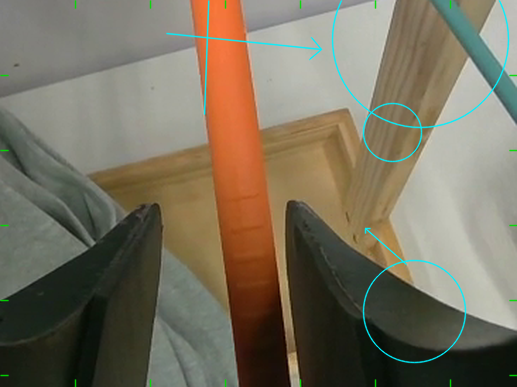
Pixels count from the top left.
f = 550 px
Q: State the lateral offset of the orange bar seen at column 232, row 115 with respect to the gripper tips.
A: 0.2 centimetres to the right
